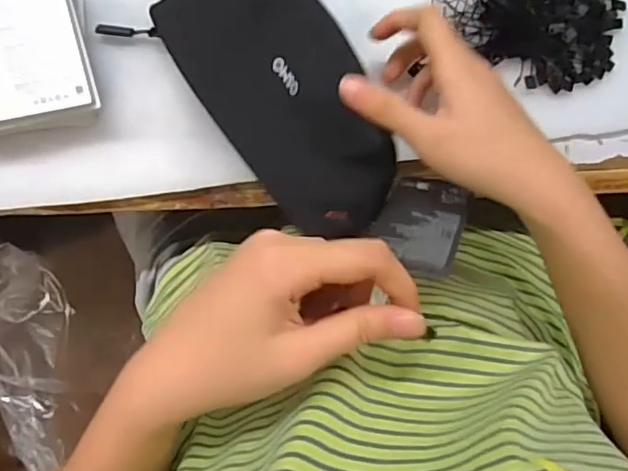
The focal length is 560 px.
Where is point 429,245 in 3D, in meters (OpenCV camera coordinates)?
(0.064, 0.006, 0.305)

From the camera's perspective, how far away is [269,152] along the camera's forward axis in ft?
1.140

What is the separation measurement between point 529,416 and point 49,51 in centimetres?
35.3

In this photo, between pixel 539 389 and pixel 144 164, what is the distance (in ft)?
0.975

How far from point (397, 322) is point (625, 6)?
290 mm

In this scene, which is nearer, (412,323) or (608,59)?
(412,323)

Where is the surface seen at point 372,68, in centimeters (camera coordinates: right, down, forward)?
(4.0, -11.3, 37.2)

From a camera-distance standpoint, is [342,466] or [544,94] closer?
[342,466]

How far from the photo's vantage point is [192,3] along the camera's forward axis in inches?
13.93

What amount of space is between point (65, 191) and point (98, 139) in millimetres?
45

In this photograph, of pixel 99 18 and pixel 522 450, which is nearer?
pixel 522 450

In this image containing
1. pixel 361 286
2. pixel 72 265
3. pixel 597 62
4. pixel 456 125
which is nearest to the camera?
pixel 361 286

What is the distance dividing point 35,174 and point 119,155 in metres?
0.062

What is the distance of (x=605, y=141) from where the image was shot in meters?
0.393

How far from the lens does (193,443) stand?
1.014ft

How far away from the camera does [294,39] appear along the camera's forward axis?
1.122 feet

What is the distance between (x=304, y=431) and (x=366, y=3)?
0.278 meters

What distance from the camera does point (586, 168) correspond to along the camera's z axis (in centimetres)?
39.5

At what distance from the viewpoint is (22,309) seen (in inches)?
23.08

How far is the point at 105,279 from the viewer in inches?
24.72

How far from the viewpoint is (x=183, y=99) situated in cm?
39.3

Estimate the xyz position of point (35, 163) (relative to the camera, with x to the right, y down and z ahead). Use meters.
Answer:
(-0.198, -0.052, 0.408)

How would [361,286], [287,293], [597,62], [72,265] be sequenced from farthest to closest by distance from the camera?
1. [72,265]
2. [597,62]
3. [361,286]
4. [287,293]
